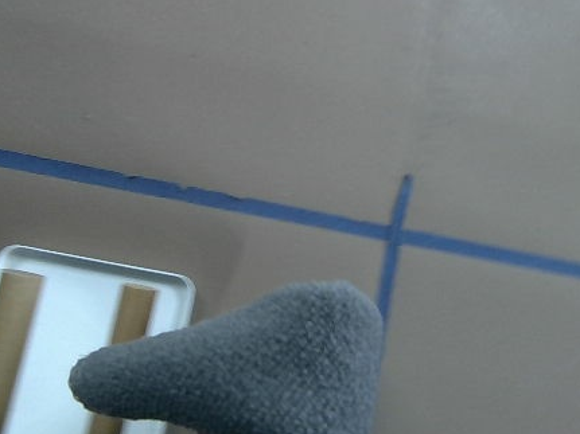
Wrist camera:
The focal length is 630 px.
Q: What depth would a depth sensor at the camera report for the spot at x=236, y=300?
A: 371 millimeters
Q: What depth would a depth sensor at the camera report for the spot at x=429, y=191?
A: 400 millimeters
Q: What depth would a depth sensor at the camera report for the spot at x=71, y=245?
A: 352 millimeters
